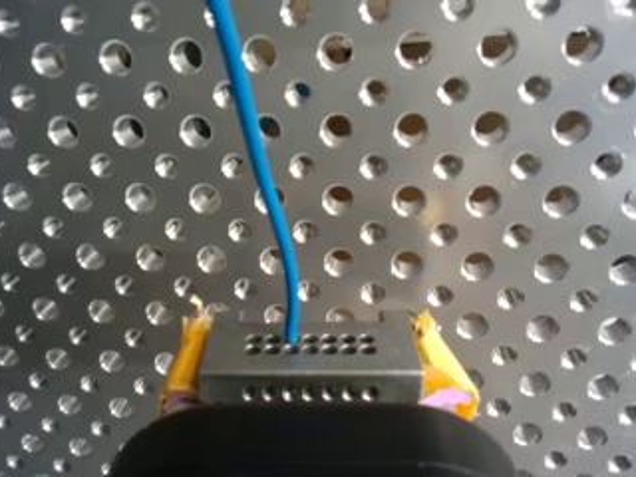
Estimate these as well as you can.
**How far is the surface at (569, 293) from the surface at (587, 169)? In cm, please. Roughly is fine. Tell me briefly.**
Roughly 4 cm.

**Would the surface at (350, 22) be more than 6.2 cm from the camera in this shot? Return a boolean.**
True

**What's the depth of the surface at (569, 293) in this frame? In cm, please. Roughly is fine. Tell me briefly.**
Its depth is about 18 cm.

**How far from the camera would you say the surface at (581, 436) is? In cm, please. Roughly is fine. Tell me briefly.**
Around 20 cm.

